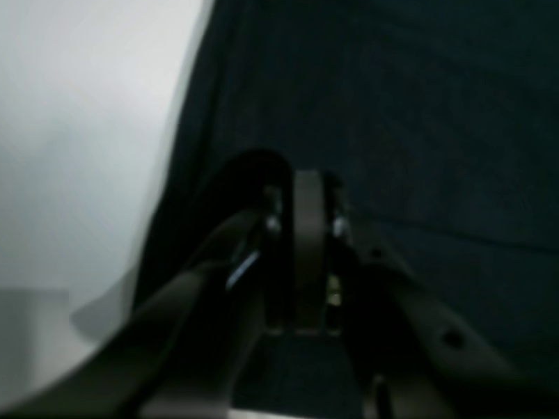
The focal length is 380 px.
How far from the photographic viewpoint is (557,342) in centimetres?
18.4

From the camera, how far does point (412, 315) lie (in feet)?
0.217

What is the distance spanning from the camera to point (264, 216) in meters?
0.097

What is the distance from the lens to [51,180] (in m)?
0.152

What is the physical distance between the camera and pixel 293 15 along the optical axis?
19.0 centimetres

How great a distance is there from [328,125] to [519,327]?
13.8 centimetres

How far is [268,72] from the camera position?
0.597 ft

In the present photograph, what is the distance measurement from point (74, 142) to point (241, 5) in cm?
9.5

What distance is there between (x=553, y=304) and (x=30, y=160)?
0.819ft

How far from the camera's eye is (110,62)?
0.530ft

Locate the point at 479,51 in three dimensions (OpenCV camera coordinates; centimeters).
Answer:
(11.1, -8.8, 20.1)

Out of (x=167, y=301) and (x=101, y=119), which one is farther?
(x=101, y=119)

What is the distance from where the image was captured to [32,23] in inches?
6.37

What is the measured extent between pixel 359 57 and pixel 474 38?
7.0 cm

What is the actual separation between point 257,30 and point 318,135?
0.057 meters

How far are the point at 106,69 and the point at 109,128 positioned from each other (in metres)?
0.026

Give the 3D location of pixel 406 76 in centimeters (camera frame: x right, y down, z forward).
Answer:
(6.7, -7.0, 19.3)

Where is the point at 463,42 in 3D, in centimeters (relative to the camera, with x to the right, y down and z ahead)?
(10.2, -9.2, 20.1)

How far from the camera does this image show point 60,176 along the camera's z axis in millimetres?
152

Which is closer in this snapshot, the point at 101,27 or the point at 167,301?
the point at 167,301
